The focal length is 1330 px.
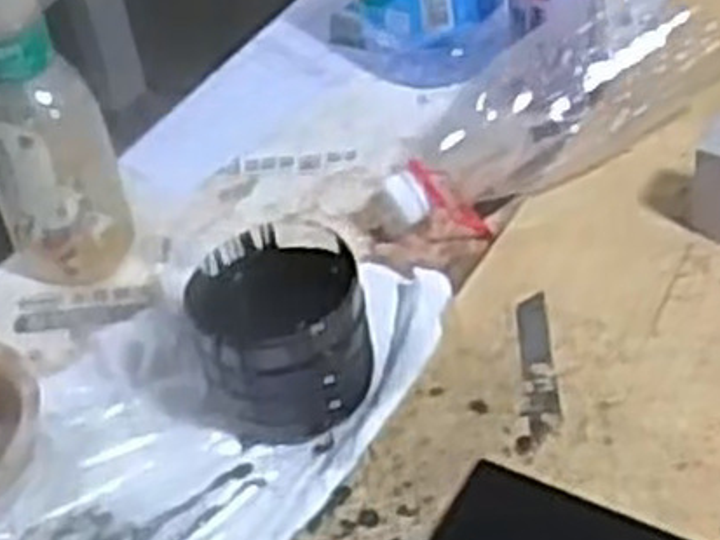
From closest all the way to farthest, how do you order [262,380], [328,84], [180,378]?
[262,380] → [180,378] → [328,84]

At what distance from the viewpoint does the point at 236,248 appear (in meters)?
0.751

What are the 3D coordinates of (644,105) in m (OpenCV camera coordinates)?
(0.183, -0.106, 0.843)

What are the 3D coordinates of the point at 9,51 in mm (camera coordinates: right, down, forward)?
(-190, -121, 758)

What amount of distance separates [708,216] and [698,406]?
0.455 ft

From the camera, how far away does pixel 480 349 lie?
76.0 centimetres

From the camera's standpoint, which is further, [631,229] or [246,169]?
[246,169]

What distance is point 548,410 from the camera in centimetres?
72.4

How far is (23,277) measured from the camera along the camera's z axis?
861mm

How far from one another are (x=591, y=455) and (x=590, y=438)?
0.015 m

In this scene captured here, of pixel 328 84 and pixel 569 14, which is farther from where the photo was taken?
pixel 328 84

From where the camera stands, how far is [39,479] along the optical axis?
2.434 ft

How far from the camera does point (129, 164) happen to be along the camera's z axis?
36.66 inches

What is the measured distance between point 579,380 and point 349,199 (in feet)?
0.751

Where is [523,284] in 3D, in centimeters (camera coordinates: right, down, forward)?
(9.7, 0.9, 79.0)

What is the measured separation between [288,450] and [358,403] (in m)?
0.046

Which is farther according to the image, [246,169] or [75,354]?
[246,169]

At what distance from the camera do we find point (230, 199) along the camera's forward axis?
35.43 inches

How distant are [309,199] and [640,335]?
0.250m

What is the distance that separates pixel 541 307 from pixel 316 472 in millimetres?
166

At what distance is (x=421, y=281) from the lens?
79.8 centimetres

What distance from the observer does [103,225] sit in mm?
837

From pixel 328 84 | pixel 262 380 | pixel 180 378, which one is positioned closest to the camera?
pixel 262 380
